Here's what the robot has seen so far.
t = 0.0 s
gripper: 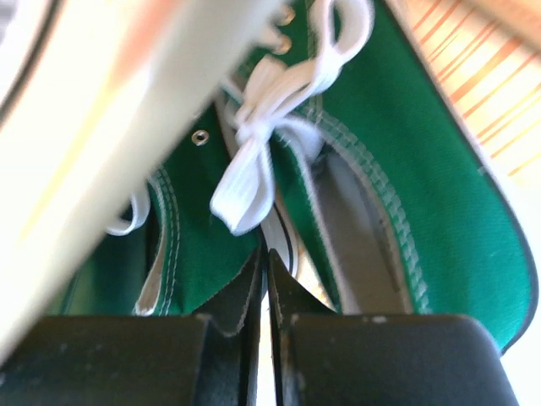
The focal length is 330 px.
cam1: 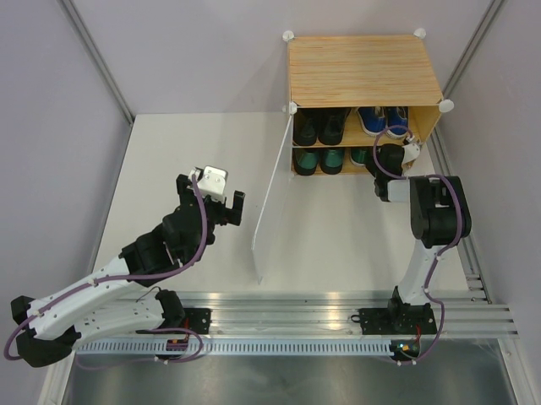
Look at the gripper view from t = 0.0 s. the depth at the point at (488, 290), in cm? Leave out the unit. 8.7
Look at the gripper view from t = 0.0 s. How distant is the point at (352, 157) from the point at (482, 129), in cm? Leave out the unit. 6.0
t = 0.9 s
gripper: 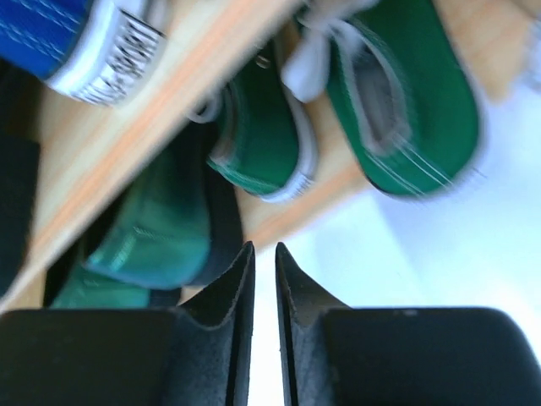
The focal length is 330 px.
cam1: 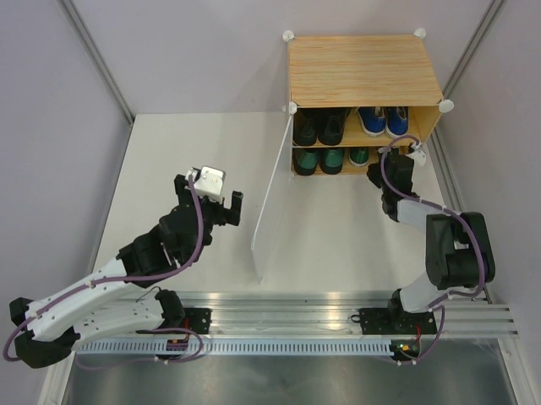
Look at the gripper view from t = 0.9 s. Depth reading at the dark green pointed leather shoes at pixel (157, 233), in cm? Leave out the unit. 21.7
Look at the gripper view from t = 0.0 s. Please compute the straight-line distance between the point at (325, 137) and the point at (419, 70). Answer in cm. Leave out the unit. 3.9
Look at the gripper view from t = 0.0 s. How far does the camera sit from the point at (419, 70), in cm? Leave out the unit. 10.9
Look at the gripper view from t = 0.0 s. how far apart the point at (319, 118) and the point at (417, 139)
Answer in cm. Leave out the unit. 3.1
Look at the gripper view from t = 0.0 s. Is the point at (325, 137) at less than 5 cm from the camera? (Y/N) N
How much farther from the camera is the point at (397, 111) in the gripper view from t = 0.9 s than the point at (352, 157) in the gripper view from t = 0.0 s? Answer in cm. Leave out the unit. 3.9
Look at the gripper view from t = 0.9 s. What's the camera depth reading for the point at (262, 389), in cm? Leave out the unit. 24.7
